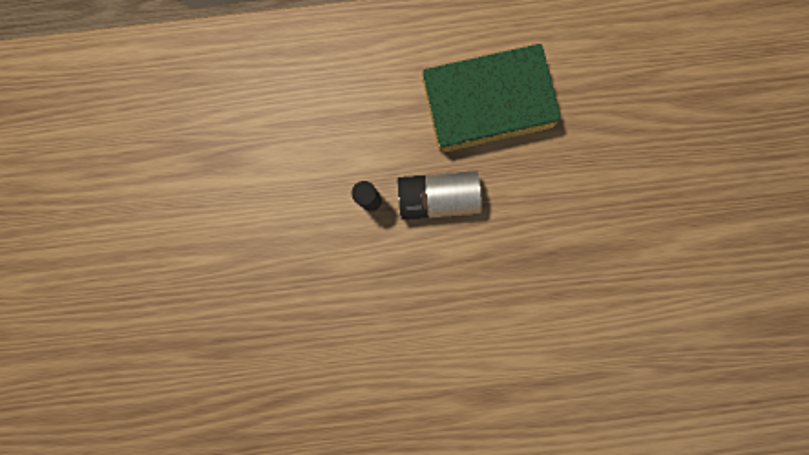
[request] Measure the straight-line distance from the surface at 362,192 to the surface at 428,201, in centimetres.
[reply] Around 5 centimeters
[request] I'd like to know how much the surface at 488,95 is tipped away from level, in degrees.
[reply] Around 0 degrees
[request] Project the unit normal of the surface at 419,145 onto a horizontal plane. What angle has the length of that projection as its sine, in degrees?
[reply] Around 0 degrees
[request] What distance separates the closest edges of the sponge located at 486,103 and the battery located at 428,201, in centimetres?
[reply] Around 2 centimeters
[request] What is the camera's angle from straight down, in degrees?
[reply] Around 4 degrees
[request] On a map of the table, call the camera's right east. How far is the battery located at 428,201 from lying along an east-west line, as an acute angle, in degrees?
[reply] Around 5 degrees
